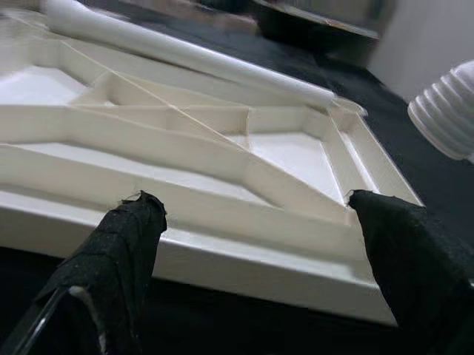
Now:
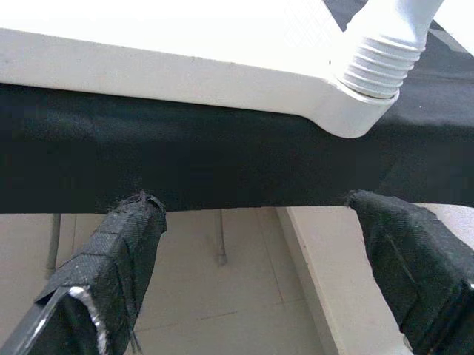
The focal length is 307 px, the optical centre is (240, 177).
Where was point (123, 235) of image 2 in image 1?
on the gripper
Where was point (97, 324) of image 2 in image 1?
on the gripper
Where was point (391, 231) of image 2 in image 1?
on the gripper
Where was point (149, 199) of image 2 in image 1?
on the gripper
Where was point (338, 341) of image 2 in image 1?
out of view
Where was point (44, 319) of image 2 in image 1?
on the gripper
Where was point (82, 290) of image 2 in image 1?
on the gripper
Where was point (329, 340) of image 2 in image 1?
out of view
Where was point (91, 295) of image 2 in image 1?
on the gripper
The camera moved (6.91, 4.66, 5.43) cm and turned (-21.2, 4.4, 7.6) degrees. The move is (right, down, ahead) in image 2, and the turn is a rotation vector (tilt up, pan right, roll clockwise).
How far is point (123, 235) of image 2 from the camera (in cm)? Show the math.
Match in image 1: it moves with the camera, so can't triangulate
Depth ≈ 7.5 cm
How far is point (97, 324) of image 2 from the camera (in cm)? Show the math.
Match in image 1: it moves with the camera, so can't triangulate
Depth ≈ 6.3 cm
